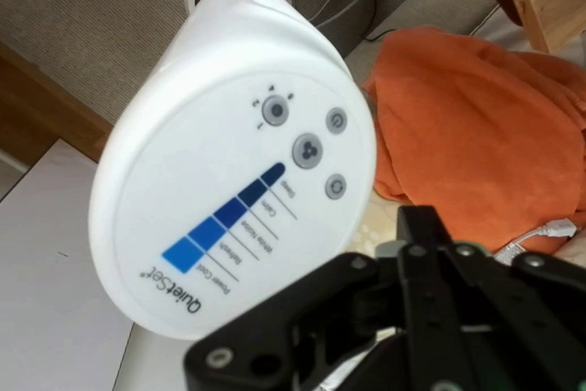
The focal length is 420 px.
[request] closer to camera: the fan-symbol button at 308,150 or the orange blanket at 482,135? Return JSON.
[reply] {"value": "fan-symbol button"}
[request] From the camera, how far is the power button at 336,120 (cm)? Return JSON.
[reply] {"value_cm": 19.6}
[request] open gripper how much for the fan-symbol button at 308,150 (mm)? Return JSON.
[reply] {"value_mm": 14}
